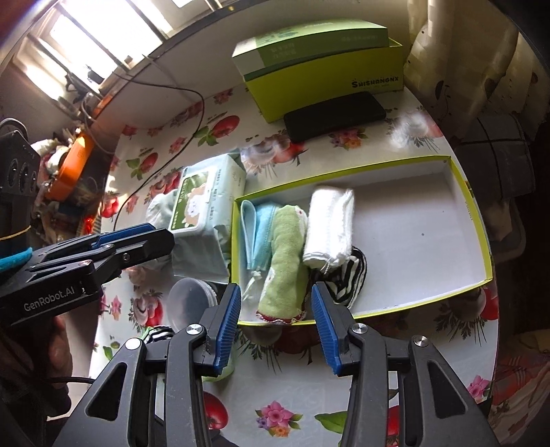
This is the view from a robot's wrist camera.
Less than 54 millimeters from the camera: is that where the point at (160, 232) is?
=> no
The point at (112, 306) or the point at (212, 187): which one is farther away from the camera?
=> point at (112, 306)
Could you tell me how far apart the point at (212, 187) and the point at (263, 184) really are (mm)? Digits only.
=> 81
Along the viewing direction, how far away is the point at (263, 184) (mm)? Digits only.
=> 298
